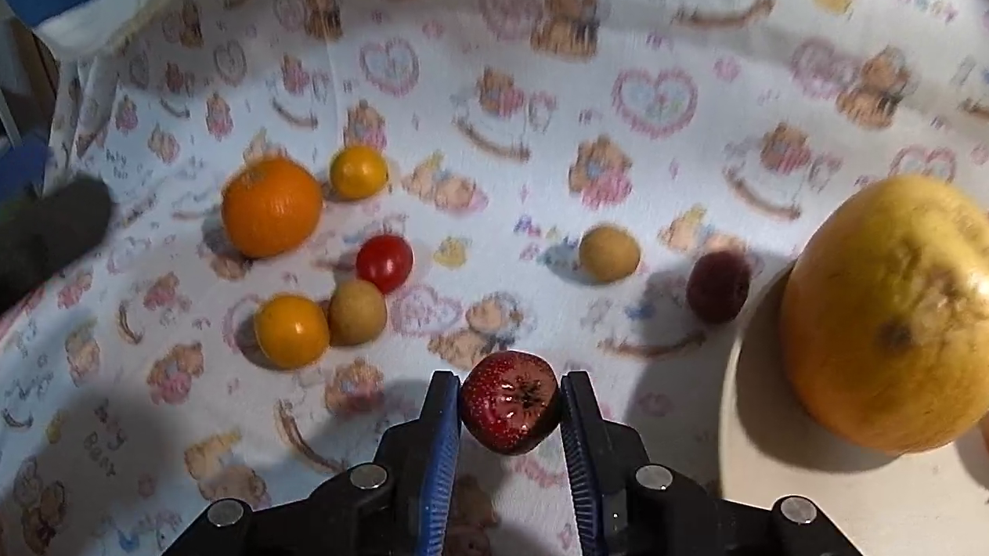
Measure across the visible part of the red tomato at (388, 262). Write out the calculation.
Real size ≈ 2.3 cm
Edge pixels: (362, 245), (408, 276)
Size in the image = √((408 − 362)² + (276 − 245)²) = 55 px
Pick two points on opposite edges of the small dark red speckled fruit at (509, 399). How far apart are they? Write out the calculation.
Real size ≈ 2.6 cm
Edge pixels: (509, 351), (509, 455)
Size in the image = 455 − 351 = 104 px
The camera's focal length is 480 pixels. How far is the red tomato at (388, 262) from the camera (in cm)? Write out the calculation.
Distance from the camera = focal length × real size ÷ size in the image = 480 × 2.3 ÷ 55 = 20.1 cm
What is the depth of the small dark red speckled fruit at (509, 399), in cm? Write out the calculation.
Distance from the camera = focal length × real size ÷ size in the image = 480 × 2.6 ÷ 104 = 12.0 cm
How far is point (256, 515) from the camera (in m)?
0.068
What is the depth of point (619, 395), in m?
0.155
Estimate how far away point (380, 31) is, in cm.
21.4
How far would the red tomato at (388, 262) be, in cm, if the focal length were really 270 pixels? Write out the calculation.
Distance from the camera = focal length × real size ÷ size in the image = 270 × 2.3 ÷ 55 = 11.3 cm
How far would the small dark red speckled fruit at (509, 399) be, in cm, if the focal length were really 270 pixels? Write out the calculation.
Distance from the camera = focal length × real size ÷ size in the image = 270 × 2.6 ÷ 104 = 6.8 cm
